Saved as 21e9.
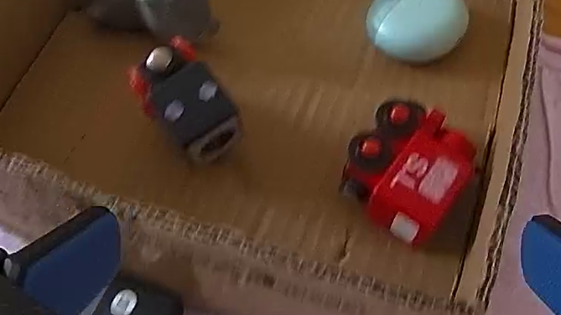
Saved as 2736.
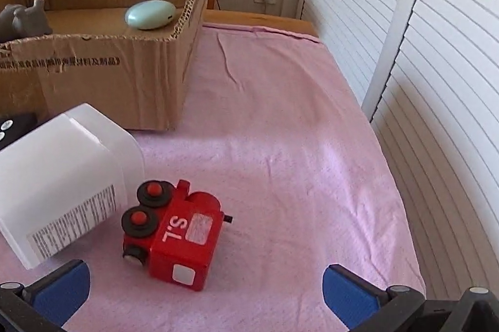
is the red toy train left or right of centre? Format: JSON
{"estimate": "left"}
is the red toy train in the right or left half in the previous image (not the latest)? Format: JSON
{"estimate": "right"}
